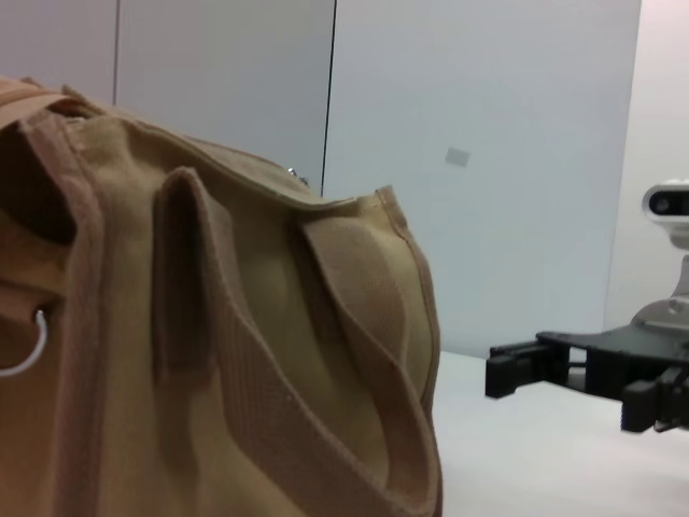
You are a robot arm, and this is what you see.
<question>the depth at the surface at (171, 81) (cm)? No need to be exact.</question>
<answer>67 centimetres</answer>
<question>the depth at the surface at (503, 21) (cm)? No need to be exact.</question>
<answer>83 centimetres</answer>
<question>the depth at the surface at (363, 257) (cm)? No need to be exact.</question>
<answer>32 centimetres</answer>
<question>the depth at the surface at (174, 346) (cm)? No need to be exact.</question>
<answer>21 centimetres</answer>
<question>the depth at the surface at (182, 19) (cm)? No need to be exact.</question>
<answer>67 centimetres</answer>
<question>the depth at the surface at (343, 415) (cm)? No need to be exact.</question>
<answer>29 centimetres</answer>
